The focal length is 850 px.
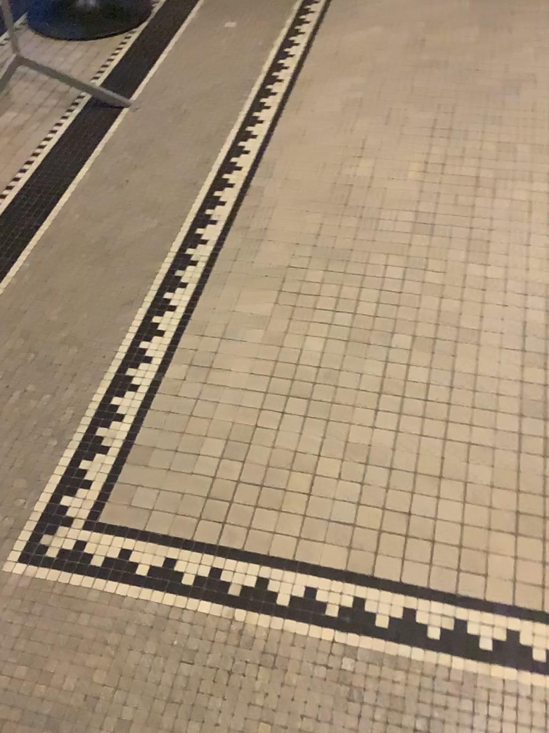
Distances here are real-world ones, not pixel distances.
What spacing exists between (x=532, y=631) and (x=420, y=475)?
32 centimetres

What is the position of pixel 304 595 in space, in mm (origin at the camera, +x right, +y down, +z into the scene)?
(48, 363, 1355)

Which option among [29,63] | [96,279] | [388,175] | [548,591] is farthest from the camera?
[29,63]

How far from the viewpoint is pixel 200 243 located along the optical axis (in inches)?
78.3

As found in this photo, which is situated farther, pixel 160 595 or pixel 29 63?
pixel 29 63

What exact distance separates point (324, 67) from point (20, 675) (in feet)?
6.50

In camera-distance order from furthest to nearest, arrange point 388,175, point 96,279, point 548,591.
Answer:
1. point 388,175
2. point 96,279
3. point 548,591

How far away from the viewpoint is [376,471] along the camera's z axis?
1514mm

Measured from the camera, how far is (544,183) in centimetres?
211

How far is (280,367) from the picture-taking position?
5.57 feet

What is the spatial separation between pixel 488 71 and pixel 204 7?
104 centimetres

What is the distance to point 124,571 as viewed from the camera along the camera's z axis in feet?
4.55

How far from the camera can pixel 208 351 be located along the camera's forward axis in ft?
5.71

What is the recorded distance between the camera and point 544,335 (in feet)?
5.71

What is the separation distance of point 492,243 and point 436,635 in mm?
988

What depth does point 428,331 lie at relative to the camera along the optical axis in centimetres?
176

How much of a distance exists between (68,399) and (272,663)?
667mm

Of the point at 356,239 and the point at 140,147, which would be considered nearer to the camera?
the point at 356,239

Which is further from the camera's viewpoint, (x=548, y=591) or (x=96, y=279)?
(x=96, y=279)

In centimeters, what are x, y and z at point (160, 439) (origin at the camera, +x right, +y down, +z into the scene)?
(-21, 14, 158)

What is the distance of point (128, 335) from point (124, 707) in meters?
0.78

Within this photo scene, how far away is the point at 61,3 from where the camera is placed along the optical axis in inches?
116

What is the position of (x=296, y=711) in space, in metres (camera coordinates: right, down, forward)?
(0.03, 0.49, 1.22)
